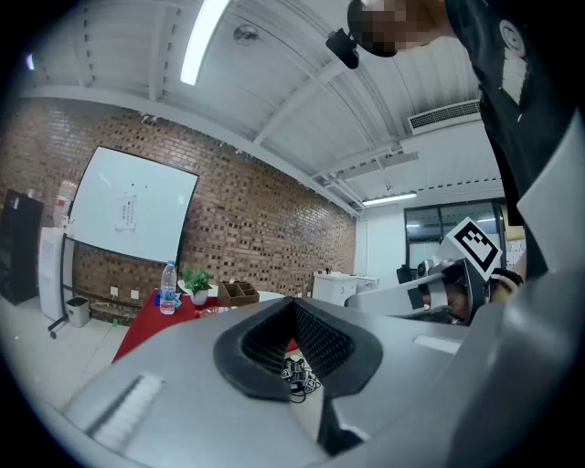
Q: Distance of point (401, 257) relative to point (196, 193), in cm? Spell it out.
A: Four hundred forty-nine centimetres
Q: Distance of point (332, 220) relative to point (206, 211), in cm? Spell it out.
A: Two hundred sixty-two centimetres
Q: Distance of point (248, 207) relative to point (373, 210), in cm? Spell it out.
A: Three hundred sixty-three centimetres
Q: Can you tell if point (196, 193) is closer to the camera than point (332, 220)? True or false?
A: True
